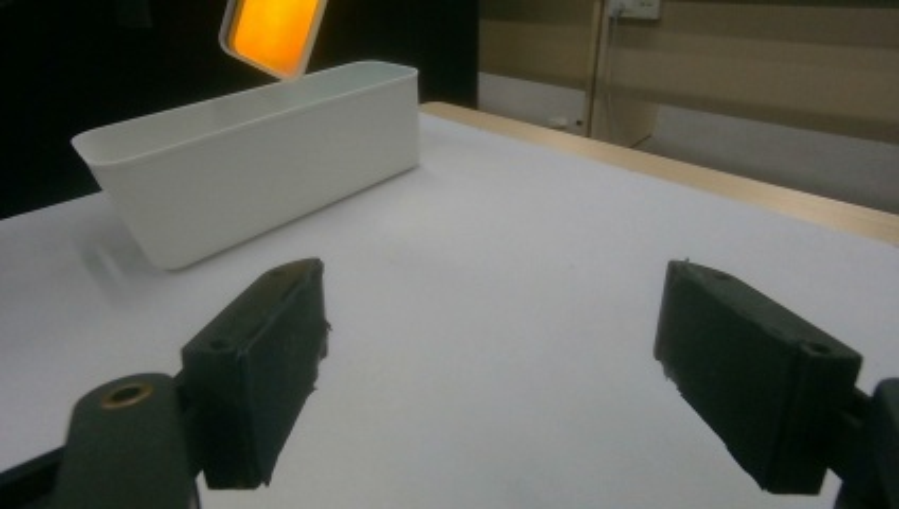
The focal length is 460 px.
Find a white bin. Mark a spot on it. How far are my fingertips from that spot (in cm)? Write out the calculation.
Where the fingertips would meet: at (485, 281), depth ≈ 11.2 cm
White bin: at (213, 168), depth ≈ 33.2 cm
Forward = object depth - fingertip depth = 33.2 - 11.2 = 22.0 cm
Right of the fingertips ≈ -17.9 cm
Down from the fingertips ≈ -6.9 cm
Straight-line distance = sqrt(forward^2 + right^2 + down^2) = sqrt(22.0^2 + (-17.9)^2 + (-6.9)^2) = 29.2 cm
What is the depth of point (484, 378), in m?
0.25
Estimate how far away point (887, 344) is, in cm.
24.7
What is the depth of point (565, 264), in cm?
32.8
